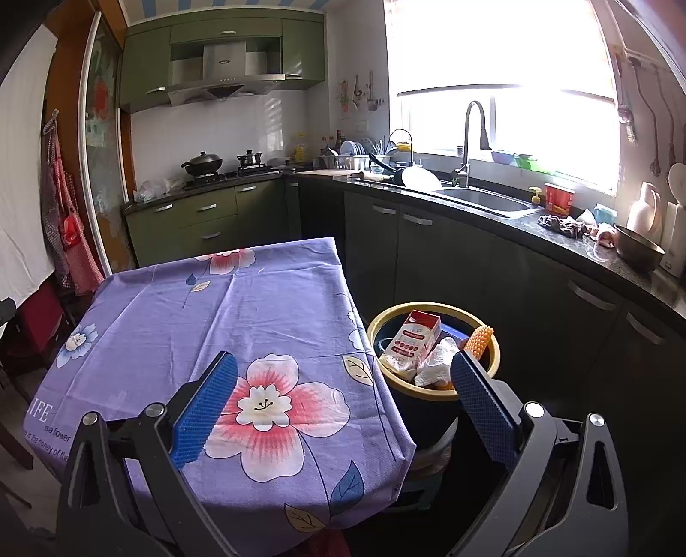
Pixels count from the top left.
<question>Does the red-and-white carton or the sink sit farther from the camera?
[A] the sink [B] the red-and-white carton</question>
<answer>A</answer>
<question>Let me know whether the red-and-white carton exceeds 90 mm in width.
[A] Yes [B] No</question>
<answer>B</answer>
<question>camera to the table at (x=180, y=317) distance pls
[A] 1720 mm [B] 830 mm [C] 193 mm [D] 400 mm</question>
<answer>D</answer>
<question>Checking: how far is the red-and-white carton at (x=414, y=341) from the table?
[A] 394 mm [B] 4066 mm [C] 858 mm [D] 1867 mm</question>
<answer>A</answer>
